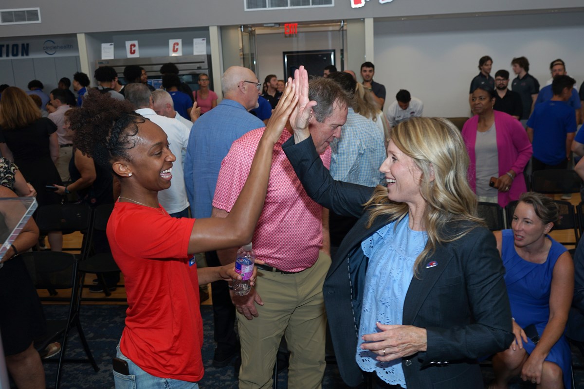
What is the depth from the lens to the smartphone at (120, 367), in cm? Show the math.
Opposite edges: (112, 358), (129, 374)
True span parallel to the image plane ~ 7.9 cm
Span in the image = sqrt((129 - 112)**2 + (374 - 358)**2) = 23 px
Focal length ~ 490 px
Distance from the camera = focal length * true span / span in the image = 490 * 7.9 / 23 = 168.3 cm
